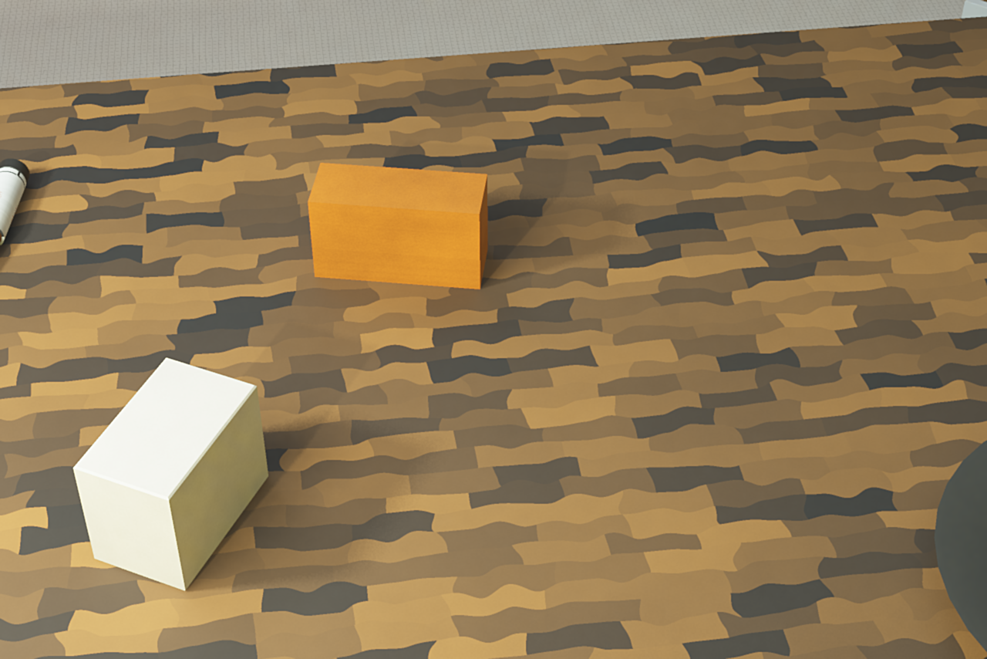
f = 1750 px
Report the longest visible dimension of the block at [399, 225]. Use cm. roughly 8.4 centimeters
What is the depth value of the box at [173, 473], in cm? roughly 67.7 centimeters
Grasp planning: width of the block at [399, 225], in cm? roughly 5.4 centimeters
